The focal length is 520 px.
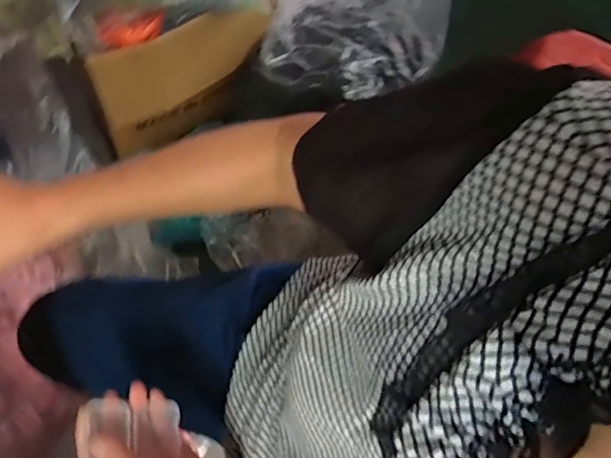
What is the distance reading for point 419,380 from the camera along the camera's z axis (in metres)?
0.261

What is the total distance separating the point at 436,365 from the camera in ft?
0.843

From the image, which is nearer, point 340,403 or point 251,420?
point 340,403

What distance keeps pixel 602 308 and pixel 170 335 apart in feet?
1.391

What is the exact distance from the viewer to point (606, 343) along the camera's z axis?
204 millimetres

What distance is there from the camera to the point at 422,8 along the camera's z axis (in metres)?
1.115

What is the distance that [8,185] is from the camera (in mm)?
339

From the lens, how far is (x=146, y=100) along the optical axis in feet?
3.175

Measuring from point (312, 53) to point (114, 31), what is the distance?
1.167 feet

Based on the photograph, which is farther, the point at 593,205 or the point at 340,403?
the point at 340,403

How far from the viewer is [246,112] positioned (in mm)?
1131

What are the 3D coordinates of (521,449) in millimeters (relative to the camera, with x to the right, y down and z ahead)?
(75, 79, 218)

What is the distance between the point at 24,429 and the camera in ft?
2.832

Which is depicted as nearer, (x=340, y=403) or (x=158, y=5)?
(x=340, y=403)

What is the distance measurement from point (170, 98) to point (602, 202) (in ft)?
2.882

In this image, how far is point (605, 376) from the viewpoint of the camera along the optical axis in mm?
201

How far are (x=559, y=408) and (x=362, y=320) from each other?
0.409 feet

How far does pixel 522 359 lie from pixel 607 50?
0.882 meters

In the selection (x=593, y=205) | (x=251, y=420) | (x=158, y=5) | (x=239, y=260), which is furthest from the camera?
(x=239, y=260)

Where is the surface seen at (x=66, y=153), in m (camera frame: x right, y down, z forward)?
(-0.436, -0.138, 0.873)

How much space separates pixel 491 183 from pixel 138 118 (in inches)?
34.97

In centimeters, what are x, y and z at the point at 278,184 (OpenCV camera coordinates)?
(-2.4, -3.6, 41.5)

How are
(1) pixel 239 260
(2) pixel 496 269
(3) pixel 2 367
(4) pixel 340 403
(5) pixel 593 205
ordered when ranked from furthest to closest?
(1) pixel 239 260 > (3) pixel 2 367 > (4) pixel 340 403 > (2) pixel 496 269 > (5) pixel 593 205
